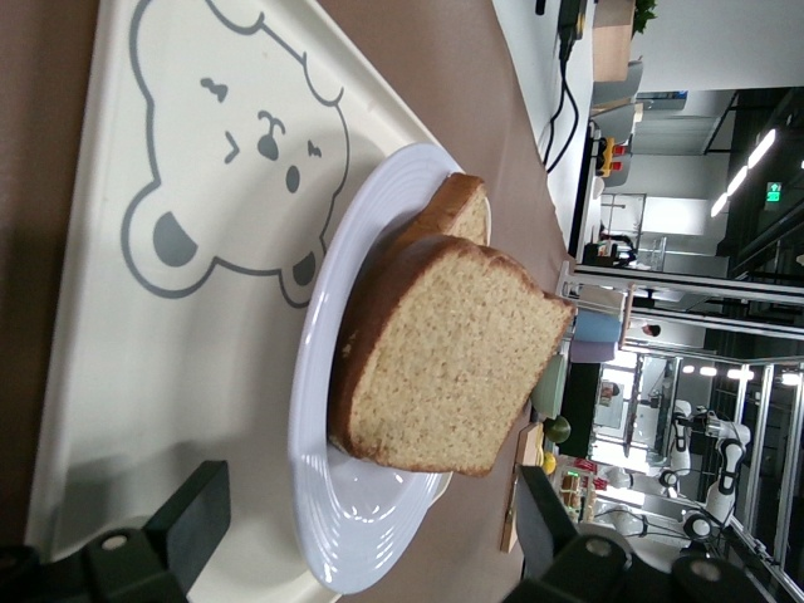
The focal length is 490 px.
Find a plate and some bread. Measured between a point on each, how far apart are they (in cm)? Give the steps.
Plate: at (361, 509), depth ≈ 24.5 cm
Bread: at (442, 352), depth ≈ 21.6 cm
Offset across the image ≈ 9.1 cm
Depth offset = 24.5 − 21.6 = 2.9 cm
Straight-line distance = √(offset across the image² + depth offset²) = √(9.1² + 2.9²) = 9.6 cm
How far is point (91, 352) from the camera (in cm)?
12.7
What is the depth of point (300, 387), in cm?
15.7
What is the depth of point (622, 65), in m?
1.425
